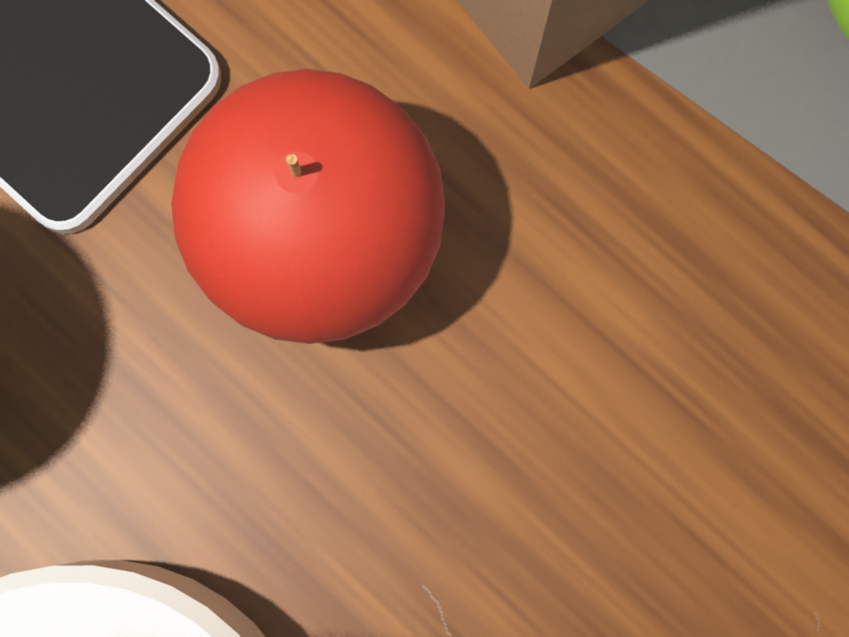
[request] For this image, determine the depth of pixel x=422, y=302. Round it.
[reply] 33 cm
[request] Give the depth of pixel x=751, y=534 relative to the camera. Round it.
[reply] 32 cm
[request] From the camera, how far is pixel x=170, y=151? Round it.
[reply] 34 cm
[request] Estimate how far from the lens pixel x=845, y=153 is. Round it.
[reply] 34 cm
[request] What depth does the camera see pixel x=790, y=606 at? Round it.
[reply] 32 cm
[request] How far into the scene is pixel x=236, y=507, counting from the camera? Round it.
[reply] 32 cm
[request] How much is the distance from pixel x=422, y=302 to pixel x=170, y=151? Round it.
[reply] 9 cm
